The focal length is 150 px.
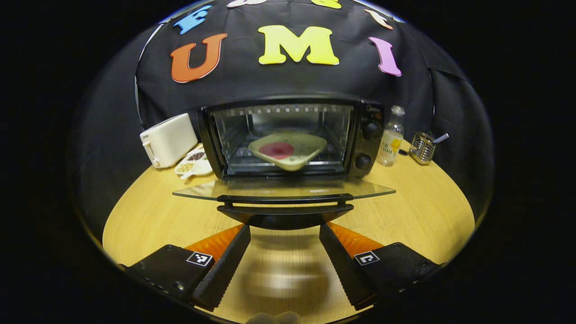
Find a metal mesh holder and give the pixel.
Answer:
(422,148)

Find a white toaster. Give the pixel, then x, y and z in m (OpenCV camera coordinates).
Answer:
(168, 139), at (-0.366, -0.088, 0.322)

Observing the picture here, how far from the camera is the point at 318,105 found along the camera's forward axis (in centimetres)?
19.2

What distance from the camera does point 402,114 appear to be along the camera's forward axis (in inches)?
9.64

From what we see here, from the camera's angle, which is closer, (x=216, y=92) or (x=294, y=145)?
(x=294, y=145)

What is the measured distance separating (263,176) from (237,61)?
54.1 cm

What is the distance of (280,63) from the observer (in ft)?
1.433

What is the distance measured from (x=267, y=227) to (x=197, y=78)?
677 millimetres

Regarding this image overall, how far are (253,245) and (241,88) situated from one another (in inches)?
22.77

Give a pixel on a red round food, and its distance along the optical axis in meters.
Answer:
[288, 150], 0.288 meters

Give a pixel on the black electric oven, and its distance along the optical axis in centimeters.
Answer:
(369, 134), 20.2 centimeters

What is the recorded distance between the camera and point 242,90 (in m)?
0.480

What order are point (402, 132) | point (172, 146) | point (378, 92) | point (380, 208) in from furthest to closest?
point (378, 92), point (172, 146), point (402, 132), point (380, 208)

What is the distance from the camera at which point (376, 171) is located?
308 mm

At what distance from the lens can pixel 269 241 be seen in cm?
17.9

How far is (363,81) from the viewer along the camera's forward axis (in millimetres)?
474

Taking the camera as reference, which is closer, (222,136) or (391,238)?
(391,238)

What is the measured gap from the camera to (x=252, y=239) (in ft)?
0.600

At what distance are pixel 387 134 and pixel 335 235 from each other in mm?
311

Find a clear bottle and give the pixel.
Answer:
(390,137)

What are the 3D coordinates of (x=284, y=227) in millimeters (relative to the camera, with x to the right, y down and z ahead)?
(-3, 61, 113)

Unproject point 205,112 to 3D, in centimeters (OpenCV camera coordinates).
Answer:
(-13.3, -9.6, 19.1)
